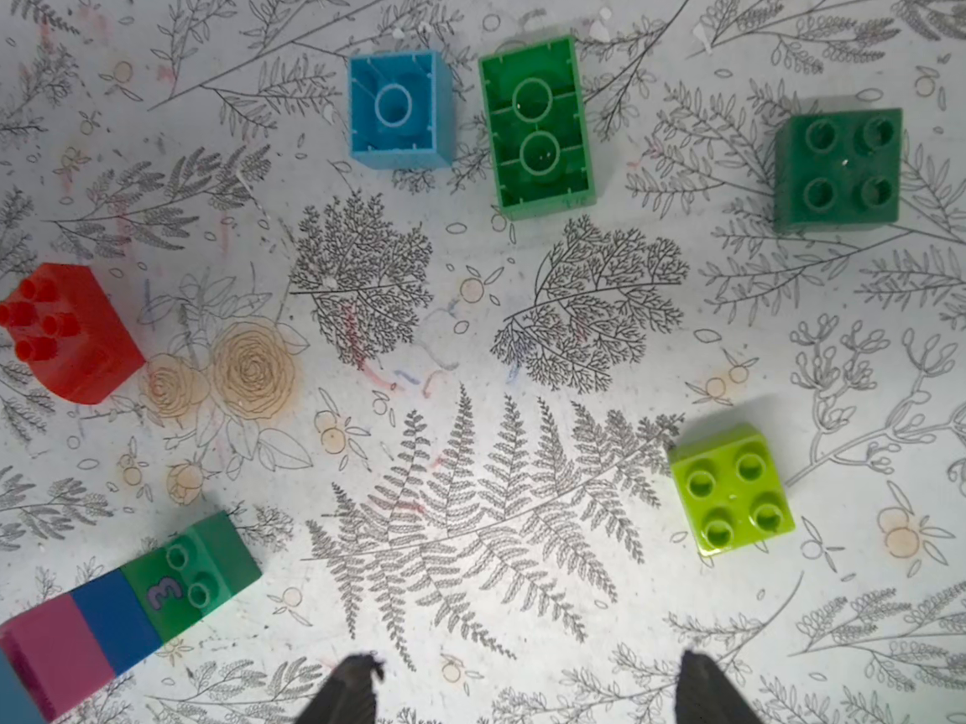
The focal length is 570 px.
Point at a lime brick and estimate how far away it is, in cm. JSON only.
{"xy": [731, 492], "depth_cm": 18.6}
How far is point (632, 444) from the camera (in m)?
0.21
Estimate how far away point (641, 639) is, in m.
0.21
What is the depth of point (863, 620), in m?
0.20
